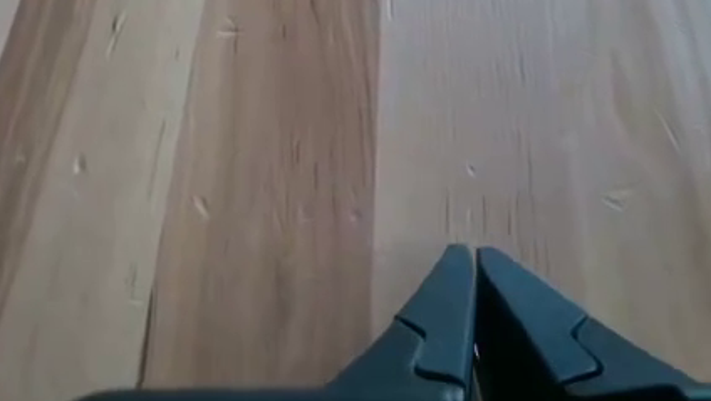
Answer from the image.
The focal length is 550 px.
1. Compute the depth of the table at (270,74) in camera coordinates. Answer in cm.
Its depth is about 11.8cm.
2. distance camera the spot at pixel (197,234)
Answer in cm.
It's roughly 10.9cm from the lens.
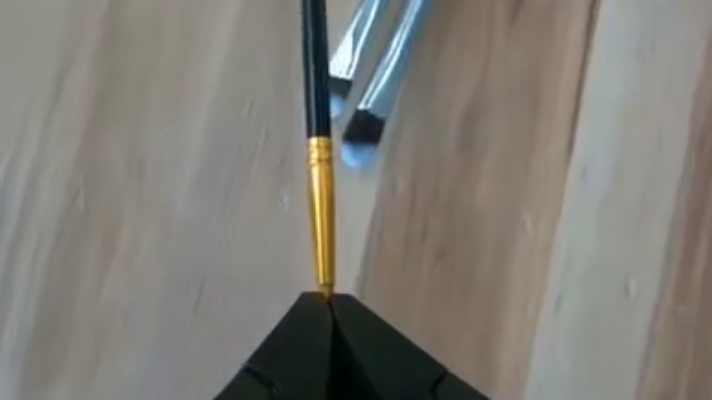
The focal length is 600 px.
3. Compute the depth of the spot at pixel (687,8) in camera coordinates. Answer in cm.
Its depth is about 16.5cm.
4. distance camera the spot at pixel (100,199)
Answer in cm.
It's roughly 13.4cm from the lens.
